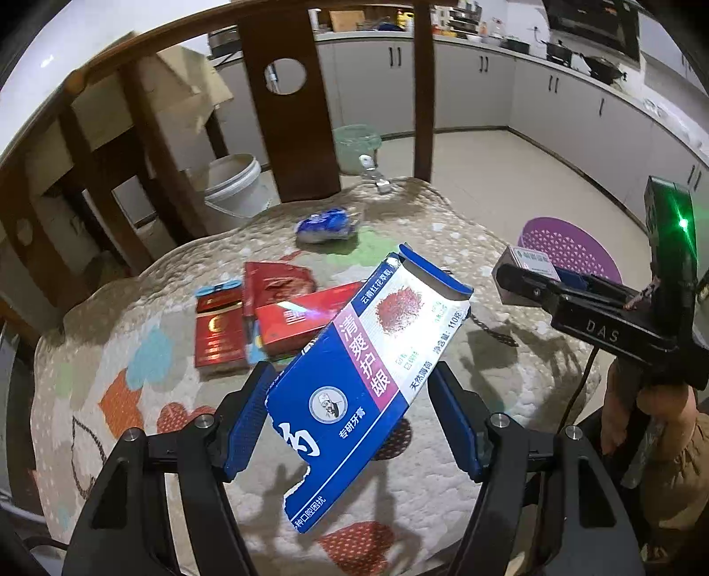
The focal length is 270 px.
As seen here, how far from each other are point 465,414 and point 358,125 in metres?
1.51

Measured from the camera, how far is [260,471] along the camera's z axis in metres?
0.19

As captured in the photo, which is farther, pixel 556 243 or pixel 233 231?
pixel 556 243

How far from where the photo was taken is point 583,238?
1.167ft

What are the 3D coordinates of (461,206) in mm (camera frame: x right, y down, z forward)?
(475, -387, 1078)

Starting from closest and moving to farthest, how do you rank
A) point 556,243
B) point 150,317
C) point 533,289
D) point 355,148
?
point 533,289 → point 150,317 → point 556,243 → point 355,148

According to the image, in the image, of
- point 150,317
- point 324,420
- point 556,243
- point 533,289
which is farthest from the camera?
point 556,243

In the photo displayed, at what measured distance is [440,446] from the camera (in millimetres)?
190

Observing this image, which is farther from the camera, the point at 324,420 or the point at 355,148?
the point at 355,148

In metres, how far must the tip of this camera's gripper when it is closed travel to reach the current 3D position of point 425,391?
0.12

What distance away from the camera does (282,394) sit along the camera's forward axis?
0.10 m

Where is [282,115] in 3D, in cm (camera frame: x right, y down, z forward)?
(-8.7, -22.2, 27.7)

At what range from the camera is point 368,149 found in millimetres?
1169

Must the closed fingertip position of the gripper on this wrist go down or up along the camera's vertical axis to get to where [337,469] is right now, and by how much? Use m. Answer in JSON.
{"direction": "down", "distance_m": 0.027}

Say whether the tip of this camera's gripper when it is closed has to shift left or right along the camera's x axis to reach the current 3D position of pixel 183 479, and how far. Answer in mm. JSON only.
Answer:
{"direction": "left", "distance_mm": 44}

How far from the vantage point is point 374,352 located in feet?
0.35

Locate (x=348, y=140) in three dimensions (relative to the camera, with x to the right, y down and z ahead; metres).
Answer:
(-0.018, -0.735, 1.144)

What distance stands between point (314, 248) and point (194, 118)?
10.73 inches

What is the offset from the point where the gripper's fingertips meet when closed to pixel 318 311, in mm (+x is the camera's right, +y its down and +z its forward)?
(-29, -21, 98)

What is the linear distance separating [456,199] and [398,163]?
0.43m

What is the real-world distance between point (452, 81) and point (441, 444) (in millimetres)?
2020

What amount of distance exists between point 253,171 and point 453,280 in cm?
87.5

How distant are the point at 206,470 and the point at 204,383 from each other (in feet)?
0.72

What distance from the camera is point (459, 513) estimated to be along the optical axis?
161 mm

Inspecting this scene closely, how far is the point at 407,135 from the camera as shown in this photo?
5.197ft

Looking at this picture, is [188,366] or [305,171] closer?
[188,366]

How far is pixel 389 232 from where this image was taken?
356 mm
